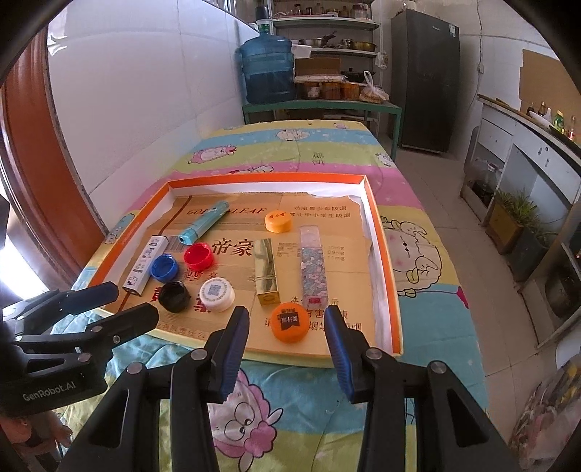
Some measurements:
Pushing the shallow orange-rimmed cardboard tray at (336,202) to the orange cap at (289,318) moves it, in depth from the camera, closer
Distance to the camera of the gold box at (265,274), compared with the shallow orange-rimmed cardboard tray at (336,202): closer.
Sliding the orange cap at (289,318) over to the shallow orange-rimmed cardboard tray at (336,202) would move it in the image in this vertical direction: up.
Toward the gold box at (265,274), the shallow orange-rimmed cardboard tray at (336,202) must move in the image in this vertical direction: down.
